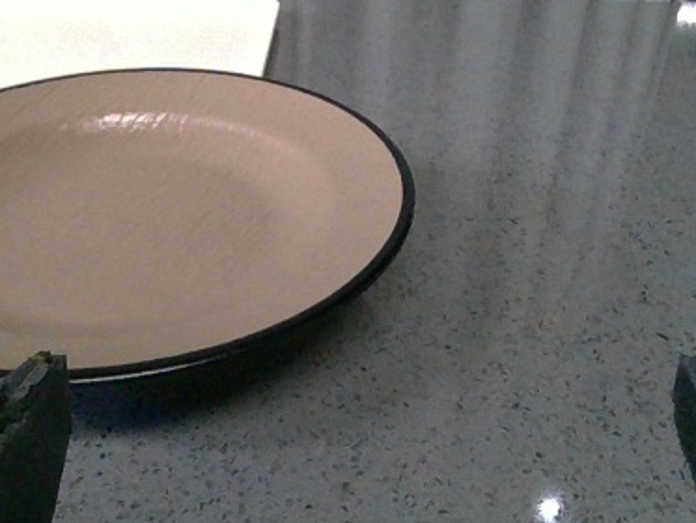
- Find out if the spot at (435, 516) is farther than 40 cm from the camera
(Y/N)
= N
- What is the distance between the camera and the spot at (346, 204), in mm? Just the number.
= 283
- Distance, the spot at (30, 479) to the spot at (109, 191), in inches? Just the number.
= 9.8
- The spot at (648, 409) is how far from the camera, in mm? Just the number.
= 256
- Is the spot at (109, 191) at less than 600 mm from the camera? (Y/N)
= Y
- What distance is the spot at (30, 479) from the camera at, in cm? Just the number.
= 8.7
